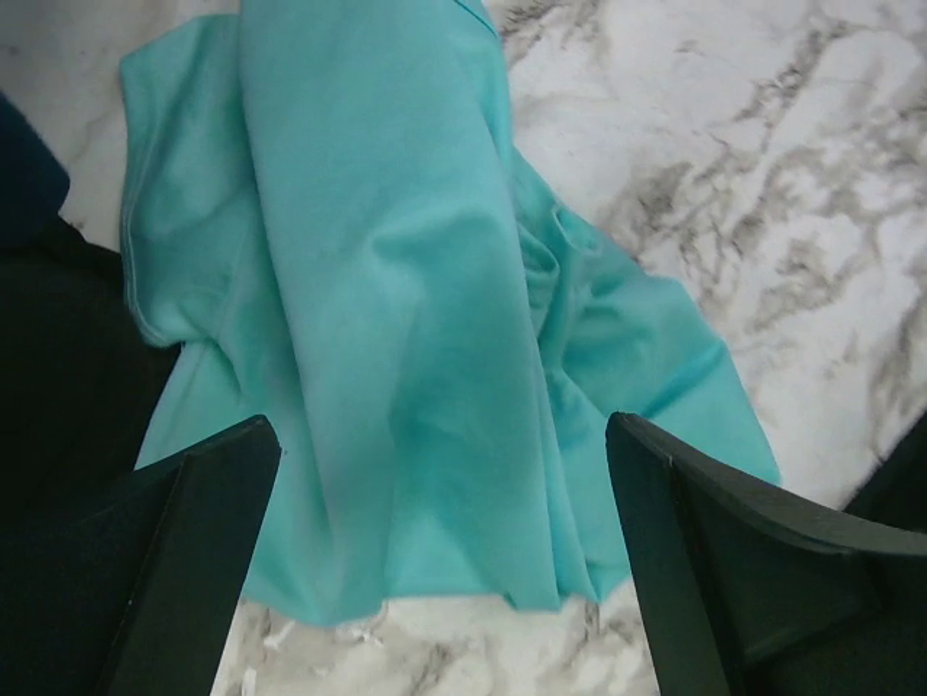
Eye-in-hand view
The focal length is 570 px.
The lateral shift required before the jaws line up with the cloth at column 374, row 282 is 24 millimetres left.
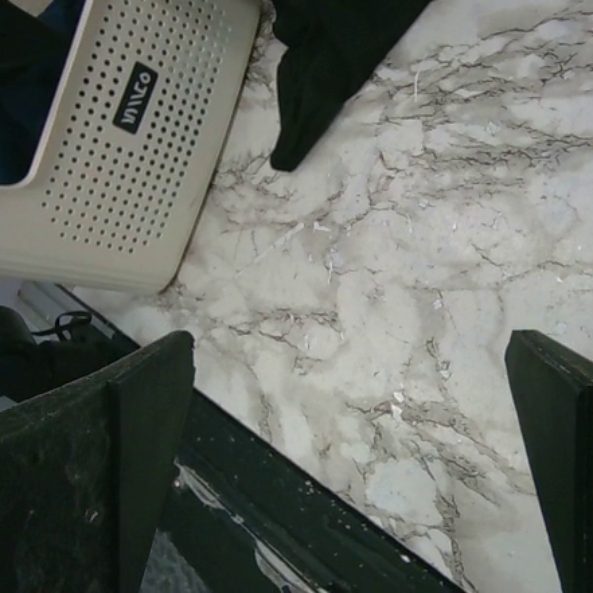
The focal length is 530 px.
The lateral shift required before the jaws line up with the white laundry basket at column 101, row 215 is 223 millimetres left.
